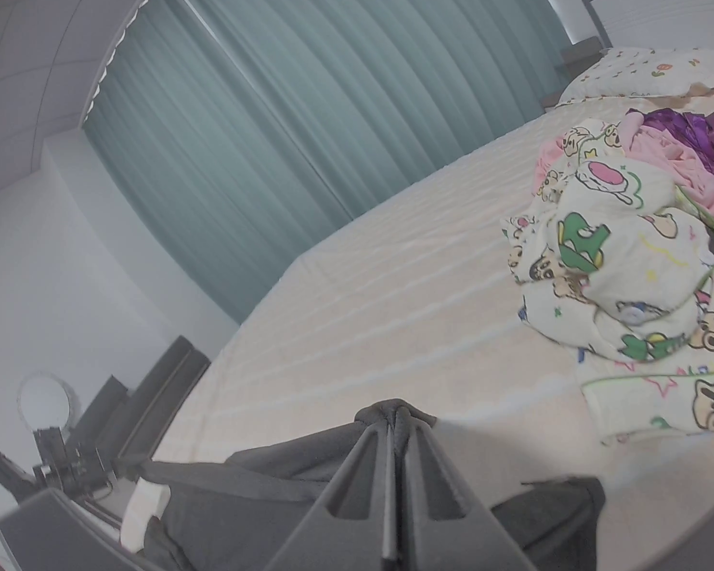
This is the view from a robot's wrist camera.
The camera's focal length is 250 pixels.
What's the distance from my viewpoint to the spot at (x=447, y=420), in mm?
The spot at (x=447, y=420) sits about 176 mm away.
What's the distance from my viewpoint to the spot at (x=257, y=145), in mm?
The spot at (x=257, y=145) sits about 1457 mm away.
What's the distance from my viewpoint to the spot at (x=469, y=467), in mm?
The spot at (x=469, y=467) sits about 135 mm away.
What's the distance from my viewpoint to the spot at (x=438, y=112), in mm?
The spot at (x=438, y=112) sits about 1148 mm away.
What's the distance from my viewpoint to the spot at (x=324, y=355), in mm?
The spot at (x=324, y=355) sits about 381 mm away.
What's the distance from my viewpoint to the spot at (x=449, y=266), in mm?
The spot at (x=449, y=266) sits about 350 mm away.
